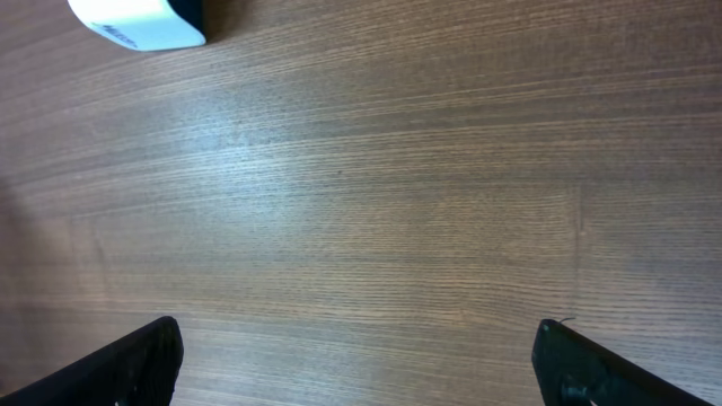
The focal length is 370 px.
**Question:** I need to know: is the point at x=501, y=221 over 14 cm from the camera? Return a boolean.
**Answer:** True

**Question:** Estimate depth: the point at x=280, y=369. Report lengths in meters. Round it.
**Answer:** 0.33 m.

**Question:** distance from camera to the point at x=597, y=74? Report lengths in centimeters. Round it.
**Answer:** 23 cm.

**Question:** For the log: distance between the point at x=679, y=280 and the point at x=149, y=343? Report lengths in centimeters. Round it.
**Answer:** 29 cm.

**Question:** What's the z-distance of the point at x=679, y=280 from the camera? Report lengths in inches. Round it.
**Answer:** 9 in.

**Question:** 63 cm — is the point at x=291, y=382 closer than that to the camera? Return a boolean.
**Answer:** True

